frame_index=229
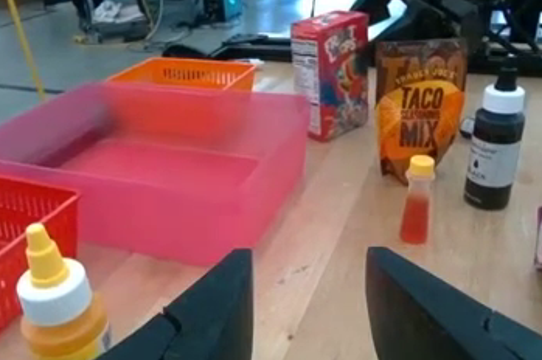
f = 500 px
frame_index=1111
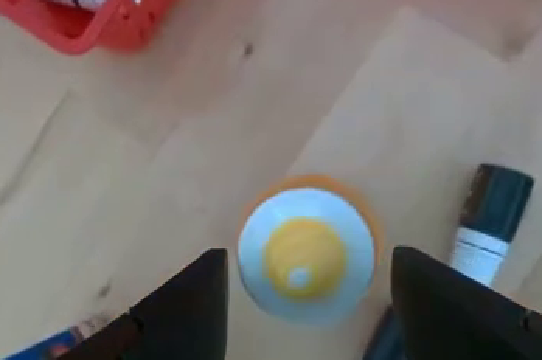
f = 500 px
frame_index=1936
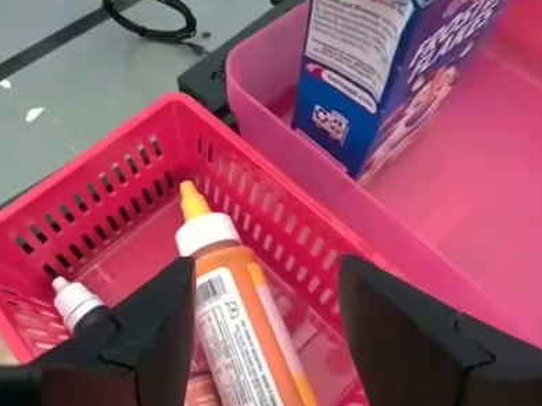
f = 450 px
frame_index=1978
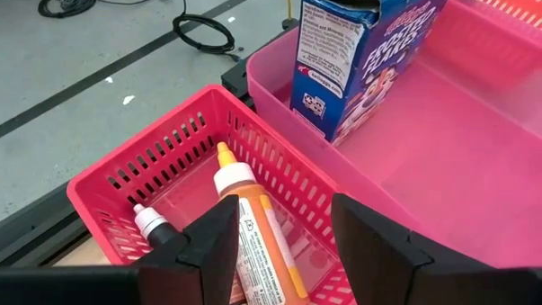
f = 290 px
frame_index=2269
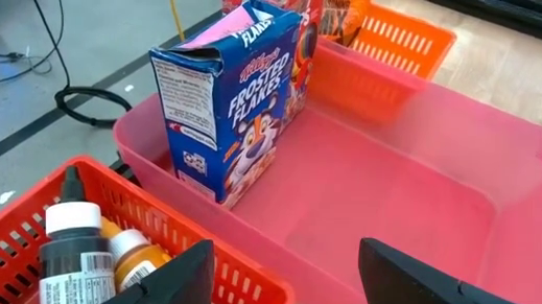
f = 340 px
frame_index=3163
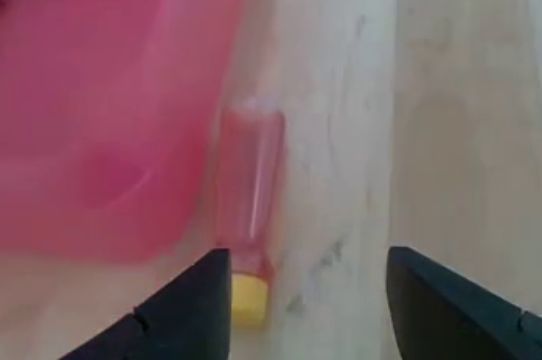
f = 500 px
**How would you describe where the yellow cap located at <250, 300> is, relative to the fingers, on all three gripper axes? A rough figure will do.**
1cm to the left, 2cm down, 2cm forward.

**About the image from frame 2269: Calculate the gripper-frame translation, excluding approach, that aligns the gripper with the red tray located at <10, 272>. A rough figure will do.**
15cm to the left, 5cm down.

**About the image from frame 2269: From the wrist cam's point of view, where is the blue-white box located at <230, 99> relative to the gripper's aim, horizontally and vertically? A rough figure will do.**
2cm to the left, 4cm up.

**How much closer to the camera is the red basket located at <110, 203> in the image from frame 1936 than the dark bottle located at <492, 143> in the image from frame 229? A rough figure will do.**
17cm.

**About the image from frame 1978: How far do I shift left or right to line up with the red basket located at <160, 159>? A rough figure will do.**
8cm to the left.

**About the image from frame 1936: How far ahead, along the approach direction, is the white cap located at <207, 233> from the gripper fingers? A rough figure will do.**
About 8cm.

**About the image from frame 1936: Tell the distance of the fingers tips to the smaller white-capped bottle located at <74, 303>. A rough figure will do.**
About 11cm.

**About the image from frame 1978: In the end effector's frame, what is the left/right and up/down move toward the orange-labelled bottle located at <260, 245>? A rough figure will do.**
1cm to the left, 5cm down.

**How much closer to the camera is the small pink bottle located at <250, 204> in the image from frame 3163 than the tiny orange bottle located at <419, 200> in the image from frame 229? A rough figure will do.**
20cm.

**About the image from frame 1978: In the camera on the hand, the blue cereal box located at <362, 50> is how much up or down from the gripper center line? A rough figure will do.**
5cm up.

